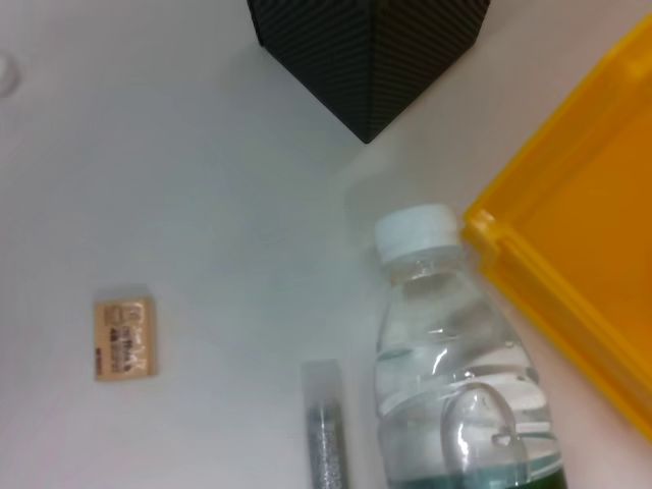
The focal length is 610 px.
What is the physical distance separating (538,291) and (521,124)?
11.3 cm

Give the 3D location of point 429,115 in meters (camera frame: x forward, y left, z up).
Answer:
(0.277, -0.043, 0.058)

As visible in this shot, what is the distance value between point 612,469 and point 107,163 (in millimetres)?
245

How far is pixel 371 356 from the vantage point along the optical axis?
10.01 inches

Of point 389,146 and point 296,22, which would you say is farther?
point 389,146

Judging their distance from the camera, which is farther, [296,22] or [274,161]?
[274,161]

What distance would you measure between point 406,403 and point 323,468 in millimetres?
48

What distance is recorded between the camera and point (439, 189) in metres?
0.269

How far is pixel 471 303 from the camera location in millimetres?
235

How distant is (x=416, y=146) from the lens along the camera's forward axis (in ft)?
0.898

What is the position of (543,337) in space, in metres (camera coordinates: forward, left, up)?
(0.253, -0.086, -0.037)

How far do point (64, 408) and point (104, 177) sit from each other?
98 millimetres

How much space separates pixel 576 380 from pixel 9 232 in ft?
0.803

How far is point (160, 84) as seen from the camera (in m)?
0.283

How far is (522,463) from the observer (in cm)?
19.8

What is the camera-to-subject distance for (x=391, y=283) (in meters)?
0.249

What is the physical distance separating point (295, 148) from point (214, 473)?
14.0 centimetres

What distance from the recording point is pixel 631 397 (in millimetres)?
210

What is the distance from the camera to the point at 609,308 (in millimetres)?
254

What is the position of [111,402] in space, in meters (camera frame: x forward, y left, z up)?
(0.252, 0.090, -0.064)
